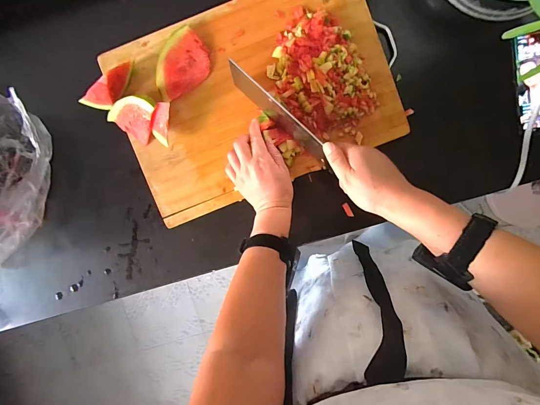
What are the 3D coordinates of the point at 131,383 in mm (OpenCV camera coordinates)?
(-643, 841, 1435)

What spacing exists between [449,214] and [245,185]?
274 millimetres

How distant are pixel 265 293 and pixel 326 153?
0.189 m

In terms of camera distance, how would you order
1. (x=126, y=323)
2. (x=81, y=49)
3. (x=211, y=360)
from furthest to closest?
(x=126, y=323) > (x=81, y=49) > (x=211, y=360)

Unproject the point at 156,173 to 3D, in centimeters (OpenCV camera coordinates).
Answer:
(-18.7, -4.7, 50.8)

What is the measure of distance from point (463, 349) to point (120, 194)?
0.521 metres

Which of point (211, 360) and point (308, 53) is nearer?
point (211, 360)

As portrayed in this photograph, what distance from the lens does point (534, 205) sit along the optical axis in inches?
52.74

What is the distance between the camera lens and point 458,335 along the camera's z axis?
12.22 inches

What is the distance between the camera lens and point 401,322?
33.3 centimetres

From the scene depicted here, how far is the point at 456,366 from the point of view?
29.0 cm

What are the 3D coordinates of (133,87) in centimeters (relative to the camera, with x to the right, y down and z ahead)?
(-21.9, -18.5, 49.6)

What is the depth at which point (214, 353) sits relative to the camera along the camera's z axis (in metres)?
0.301

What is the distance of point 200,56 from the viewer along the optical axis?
0.485 meters

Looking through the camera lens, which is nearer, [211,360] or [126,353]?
[211,360]

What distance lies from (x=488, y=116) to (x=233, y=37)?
46.3cm

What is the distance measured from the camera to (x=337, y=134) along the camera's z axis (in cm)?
49.7

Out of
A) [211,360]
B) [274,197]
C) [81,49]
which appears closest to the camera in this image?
[211,360]

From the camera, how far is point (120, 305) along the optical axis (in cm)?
136.1

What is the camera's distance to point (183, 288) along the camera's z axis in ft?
4.442

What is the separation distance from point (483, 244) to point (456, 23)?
1.455ft

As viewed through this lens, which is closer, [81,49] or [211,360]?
[211,360]

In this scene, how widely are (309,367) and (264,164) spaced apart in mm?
267
